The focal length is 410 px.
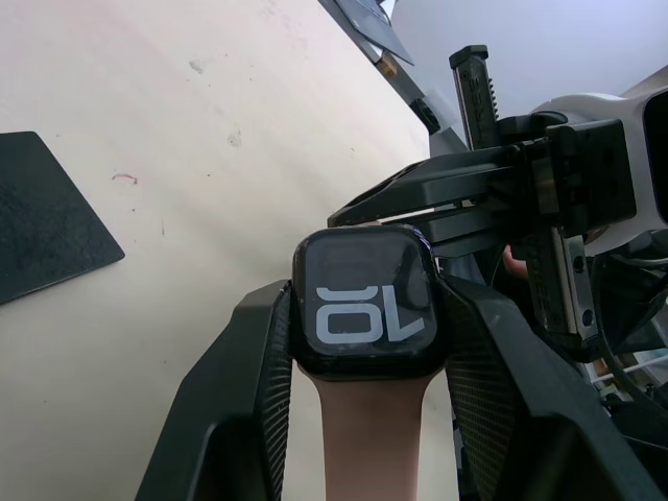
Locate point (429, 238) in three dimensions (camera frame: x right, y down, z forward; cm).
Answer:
(3.3, -0.4, 13.4)

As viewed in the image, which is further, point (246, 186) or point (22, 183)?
point (246, 186)

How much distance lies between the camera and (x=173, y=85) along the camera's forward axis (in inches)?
8.85

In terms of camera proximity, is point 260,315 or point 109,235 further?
point 109,235

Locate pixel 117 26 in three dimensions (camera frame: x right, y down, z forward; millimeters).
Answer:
(-112, -120, 216)

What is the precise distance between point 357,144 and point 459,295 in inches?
11.97

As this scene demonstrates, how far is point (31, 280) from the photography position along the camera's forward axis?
0.12 m

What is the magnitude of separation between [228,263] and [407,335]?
118 mm

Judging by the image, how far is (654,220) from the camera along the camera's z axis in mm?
129

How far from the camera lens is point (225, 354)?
6.8 centimetres

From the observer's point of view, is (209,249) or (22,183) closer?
(22,183)

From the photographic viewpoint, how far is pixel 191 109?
0.22 m

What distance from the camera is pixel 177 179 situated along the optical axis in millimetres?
188

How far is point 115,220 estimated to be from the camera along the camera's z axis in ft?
0.50

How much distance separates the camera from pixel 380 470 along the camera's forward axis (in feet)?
0.31

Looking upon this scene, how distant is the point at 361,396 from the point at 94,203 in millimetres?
125
